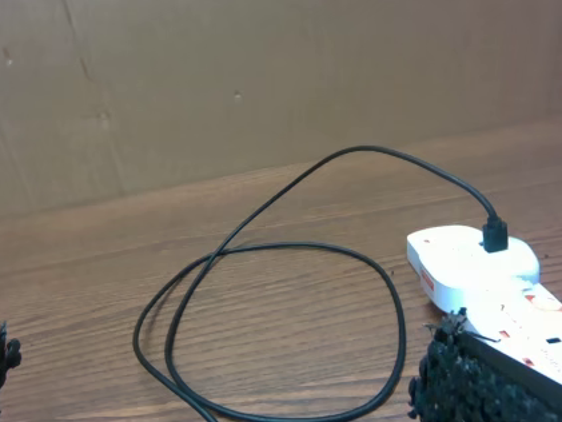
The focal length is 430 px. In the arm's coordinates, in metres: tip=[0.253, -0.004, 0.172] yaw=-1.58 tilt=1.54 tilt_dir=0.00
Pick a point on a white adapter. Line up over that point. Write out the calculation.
White adapter: pixel (465, 271)
Spot straight below the gripper: below the image
Error right in the image ~ 0.139 m
Error up in the image ~ 0.166 m
Image right, in the arm's axes = (cos(yaw), sin(yaw)) = (cos(-1.58), sin(-1.58)) = (-0.009, -1.000)
Image up, in the arm's axes = (-sin(yaw), cos(yaw)) = (1.000, -0.009)
Move = error right * image right + error up * image up = 0.139 * (-0.009, -1.000) + 0.166 * (1.000, -0.009) = (0.165, -0.140) m
Goal = tip + move = (0.253, -0.004) + (0.165, -0.140) = (0.418, -0.144) m
Distance to move = sqrt(0.165**2 + (-0.140)**2) = 0.216 m
Lined up before moving (within 0.02 m)? 0.216 >= 0.02, so no
